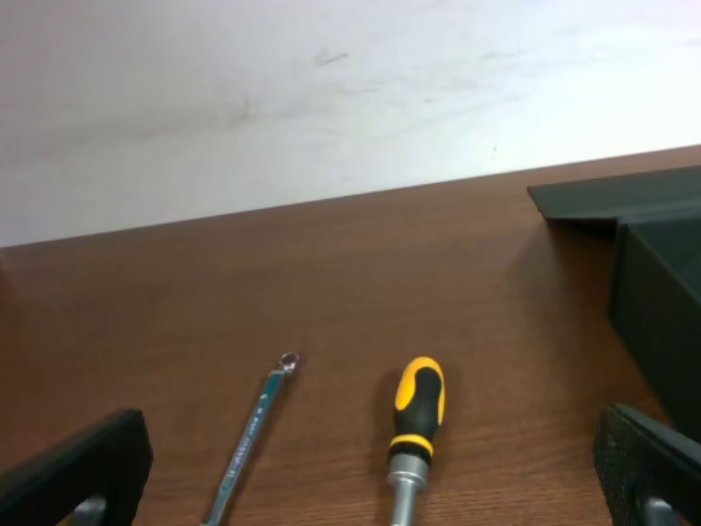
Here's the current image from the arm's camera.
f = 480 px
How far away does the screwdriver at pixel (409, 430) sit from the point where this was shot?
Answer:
26.6 centimetres.
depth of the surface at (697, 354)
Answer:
23.9 centimetres.
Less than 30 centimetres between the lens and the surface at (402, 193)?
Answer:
No.
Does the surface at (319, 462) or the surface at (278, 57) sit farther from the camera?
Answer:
The surface at (278, 57).
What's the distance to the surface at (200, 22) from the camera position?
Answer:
52.3 centimetres.
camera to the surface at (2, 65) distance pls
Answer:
55.2 centimetres.
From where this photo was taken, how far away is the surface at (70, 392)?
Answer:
38.6 centimetres.
